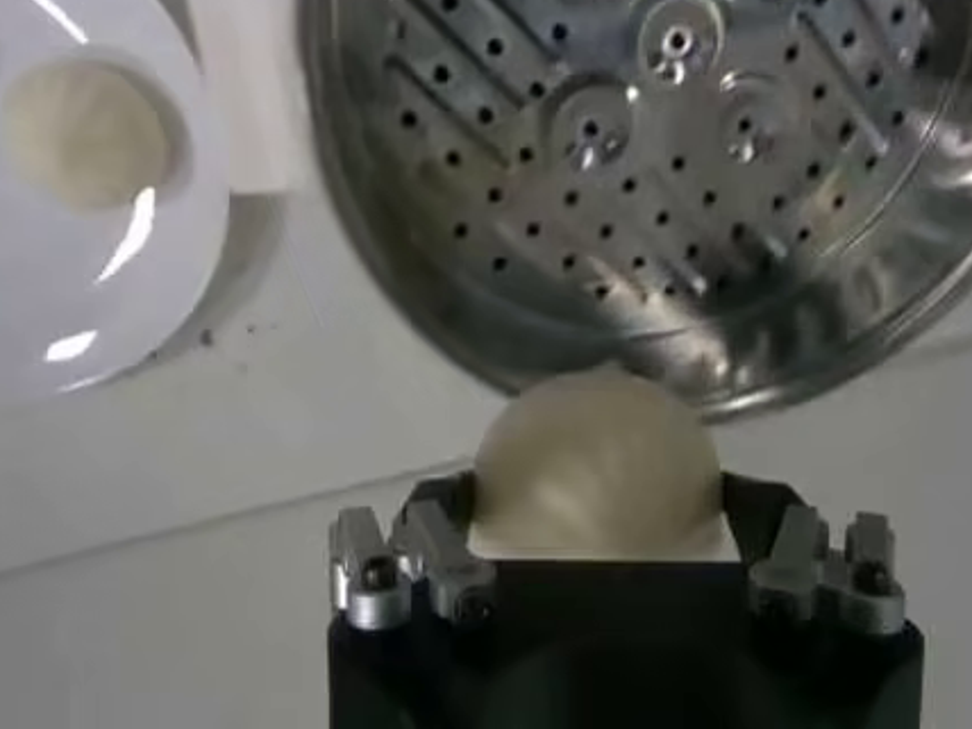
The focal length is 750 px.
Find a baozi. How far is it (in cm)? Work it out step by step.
Location: (587, 466)
Edges: (475, 463), (718, 463)
Span in pixels = 718 - 475 = 243 px
Actual span ≈ 7.7 cm
Depth = focal length × actual span / span in pixels = 750 × 7.7 / 243 = 23.8 cm
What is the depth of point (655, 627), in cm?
14.3
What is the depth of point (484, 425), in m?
0.564
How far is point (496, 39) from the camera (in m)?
0.292
